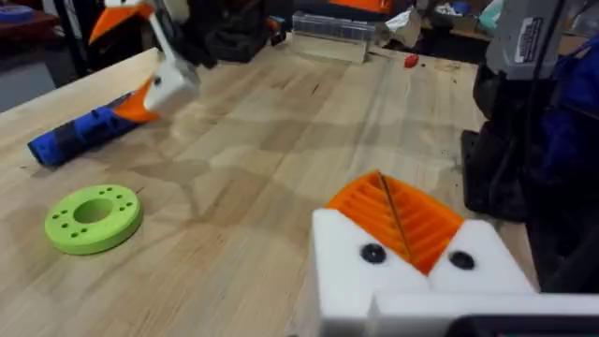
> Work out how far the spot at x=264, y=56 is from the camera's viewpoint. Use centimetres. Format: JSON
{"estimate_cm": 82.4}
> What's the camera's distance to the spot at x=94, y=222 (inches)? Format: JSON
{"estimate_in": 14.6}
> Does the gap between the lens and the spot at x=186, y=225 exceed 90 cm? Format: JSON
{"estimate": false}
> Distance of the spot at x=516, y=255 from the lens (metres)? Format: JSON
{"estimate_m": 0.374}
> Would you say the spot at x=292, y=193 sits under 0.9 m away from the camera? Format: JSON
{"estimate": true}
